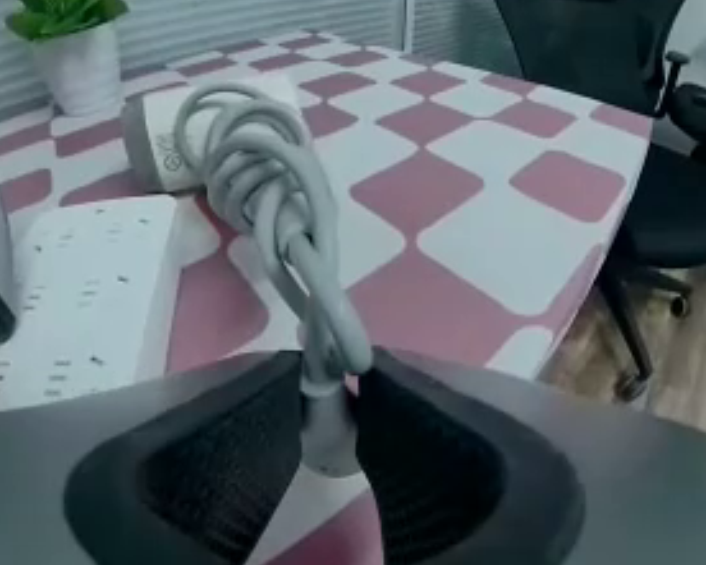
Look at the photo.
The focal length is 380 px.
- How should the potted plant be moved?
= Hold it by its white pot and keep it upright so the leaves aren't crushed.
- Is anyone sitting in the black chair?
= No, nobody can be seen sitting in the chair.
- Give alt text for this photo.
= A gripper holds the end of a bundled grey cord above a pink and white checked table, with a white power strip to the left.
- Guess how far the hair dryer plug @ x=318, y=435 is from the lens. Measure in cm.
= 11.8
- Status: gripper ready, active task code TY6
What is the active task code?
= The active task code is TY6.
